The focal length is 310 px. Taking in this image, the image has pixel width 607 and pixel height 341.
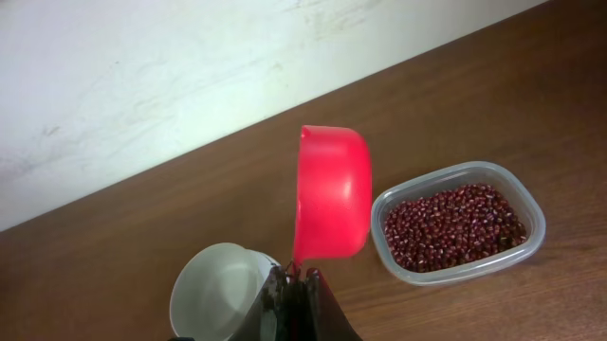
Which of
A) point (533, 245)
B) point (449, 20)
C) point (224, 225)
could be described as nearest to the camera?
point (533, 245)

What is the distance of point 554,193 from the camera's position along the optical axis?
370 mm

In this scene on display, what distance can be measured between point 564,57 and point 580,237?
0.310m

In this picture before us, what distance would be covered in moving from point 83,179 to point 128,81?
0.975 ft

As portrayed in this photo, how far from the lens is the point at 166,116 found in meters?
0.609

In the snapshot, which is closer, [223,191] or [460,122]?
[460,122]

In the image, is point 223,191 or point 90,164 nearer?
point 223,191

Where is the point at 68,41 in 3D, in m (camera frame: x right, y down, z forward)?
(-0.366, -0.203, 0.481)

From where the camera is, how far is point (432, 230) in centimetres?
34.6

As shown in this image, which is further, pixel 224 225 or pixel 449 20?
pixel 449 20

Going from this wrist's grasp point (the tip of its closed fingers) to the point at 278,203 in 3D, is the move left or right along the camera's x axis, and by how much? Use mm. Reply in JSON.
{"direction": "left", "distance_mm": 37}

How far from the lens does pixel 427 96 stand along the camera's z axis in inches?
21.01

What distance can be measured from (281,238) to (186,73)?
338 millimetres

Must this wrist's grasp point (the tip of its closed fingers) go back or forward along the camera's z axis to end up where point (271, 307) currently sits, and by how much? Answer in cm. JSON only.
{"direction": "back", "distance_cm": 2.8}

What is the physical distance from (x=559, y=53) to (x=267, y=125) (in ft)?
1.686

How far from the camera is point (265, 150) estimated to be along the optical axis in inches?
23.57

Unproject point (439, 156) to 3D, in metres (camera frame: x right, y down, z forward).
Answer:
(0.206, -0.019, 0.455)

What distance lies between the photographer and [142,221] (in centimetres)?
60.6

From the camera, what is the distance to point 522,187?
1.036ft

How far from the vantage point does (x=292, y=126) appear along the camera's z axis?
61.1cm

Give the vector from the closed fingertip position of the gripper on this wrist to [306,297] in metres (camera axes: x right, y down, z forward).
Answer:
(0.002, -0.003, -0.020)

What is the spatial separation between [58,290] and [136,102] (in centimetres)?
38.4

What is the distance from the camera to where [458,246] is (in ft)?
1.069

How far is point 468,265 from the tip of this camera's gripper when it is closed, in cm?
25.9

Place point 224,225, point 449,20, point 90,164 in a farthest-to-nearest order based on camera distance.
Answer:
point 90,164
point 449,20
point 224,225

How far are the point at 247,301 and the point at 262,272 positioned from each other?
39 millimetres

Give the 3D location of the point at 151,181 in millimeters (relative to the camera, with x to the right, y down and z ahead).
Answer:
(-327, 25, 671)
